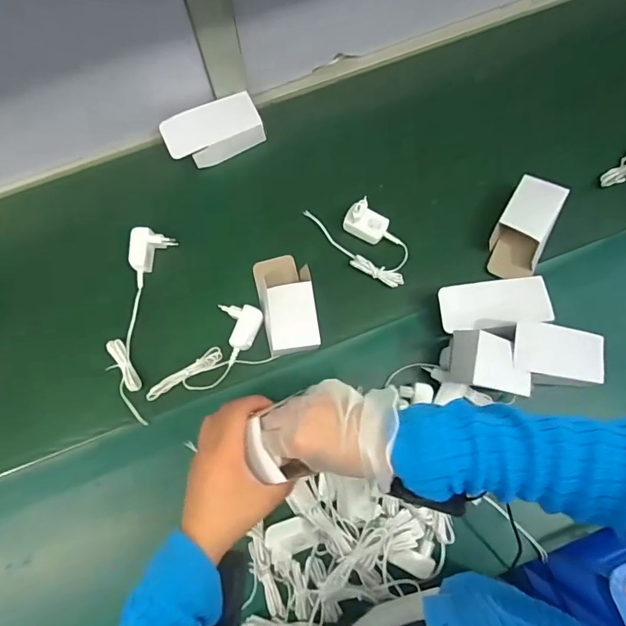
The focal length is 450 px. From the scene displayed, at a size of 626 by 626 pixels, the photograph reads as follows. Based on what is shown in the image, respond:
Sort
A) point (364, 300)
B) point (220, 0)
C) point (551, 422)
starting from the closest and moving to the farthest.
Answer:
point (551, 422), point (220, 0), point (364, 300)

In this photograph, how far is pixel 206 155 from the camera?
27.20 inches

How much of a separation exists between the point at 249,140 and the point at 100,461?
20.01 inches

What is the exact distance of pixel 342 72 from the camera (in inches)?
28.60

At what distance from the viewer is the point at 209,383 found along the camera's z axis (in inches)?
24.33

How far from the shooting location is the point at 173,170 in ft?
2.47

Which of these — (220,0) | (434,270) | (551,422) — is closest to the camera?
(551,422)

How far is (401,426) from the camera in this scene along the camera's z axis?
1.131 ft

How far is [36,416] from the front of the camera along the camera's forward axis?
0.69 metres

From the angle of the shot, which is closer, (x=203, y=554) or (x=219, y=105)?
(x=203, y=554)

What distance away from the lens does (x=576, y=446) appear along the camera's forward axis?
31.7 centimetres

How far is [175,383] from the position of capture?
62.1cm

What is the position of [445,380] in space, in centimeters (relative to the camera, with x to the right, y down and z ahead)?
(16.9, 8.7, 58.0)

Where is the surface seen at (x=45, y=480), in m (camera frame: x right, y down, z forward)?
(-0.352, 0.220, 0.597)

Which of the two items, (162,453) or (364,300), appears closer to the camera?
(162,453)

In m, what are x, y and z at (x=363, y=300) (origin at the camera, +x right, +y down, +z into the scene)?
(0.084, -0.021, 0.761)

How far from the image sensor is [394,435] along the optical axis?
1.118 ft

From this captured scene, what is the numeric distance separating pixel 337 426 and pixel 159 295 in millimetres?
547

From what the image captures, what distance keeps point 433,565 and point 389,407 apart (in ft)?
1.00

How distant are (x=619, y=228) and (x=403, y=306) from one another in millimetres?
340

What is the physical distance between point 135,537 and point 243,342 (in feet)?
0.95

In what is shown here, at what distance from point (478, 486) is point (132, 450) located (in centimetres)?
45.8

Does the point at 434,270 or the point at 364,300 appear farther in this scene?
the point at 364,300
